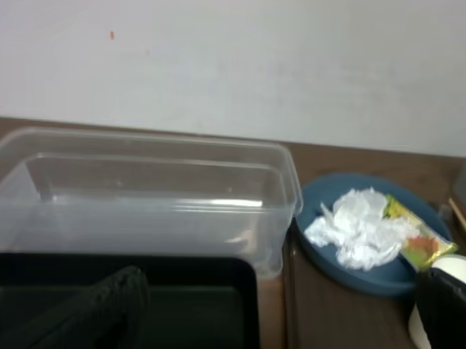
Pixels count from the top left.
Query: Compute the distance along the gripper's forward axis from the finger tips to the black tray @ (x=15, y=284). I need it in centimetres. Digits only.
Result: 16.2
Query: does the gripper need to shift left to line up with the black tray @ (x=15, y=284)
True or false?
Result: True.
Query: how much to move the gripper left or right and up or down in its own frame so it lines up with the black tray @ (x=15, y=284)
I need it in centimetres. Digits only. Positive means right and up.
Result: [-26.3, -16.7]
